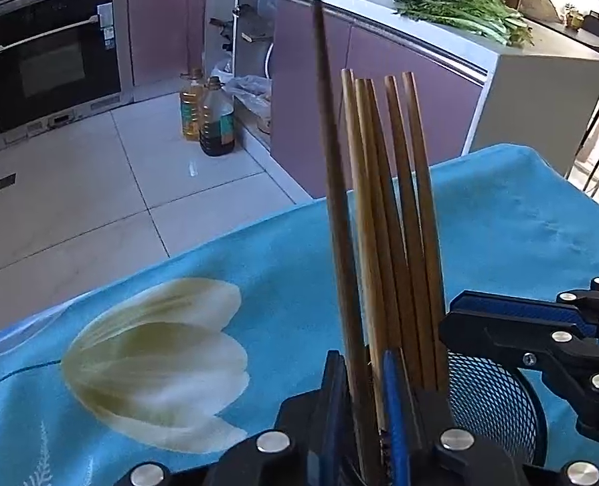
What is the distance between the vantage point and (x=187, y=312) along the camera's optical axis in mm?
273

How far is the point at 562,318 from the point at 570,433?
159 mm

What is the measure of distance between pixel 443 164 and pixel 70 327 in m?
0.389

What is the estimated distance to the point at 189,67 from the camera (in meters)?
2.204

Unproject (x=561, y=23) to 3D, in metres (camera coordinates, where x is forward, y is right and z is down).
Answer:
(1.805, 1.475, -1.327)

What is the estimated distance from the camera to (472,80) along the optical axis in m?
0.658

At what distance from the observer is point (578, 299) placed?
13.6 centimetres

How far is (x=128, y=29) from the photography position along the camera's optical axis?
185.8 cm

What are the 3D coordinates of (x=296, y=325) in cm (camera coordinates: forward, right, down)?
(28.0, -0.2, 5.6)

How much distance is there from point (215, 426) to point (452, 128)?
0.703m

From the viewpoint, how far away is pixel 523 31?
64.5 cm

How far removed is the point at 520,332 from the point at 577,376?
31 millimetres

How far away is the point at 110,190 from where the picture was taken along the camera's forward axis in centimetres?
158.9

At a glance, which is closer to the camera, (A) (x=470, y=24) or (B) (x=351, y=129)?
(B) (x=351, y=129)

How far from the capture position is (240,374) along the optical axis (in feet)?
0.829

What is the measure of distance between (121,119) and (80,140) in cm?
26.1

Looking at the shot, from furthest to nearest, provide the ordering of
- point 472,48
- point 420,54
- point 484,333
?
point 420,54 → point 472,48 → point 484,333

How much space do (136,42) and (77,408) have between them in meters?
2.226

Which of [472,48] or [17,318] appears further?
[17,318]

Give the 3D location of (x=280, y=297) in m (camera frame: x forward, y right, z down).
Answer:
(0.292, -0.014, 0.039)

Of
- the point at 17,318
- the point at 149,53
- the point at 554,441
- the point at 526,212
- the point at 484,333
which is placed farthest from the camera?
the point at 149,53

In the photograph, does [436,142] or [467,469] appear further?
[436,142]

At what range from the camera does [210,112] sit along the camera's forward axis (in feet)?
5.537
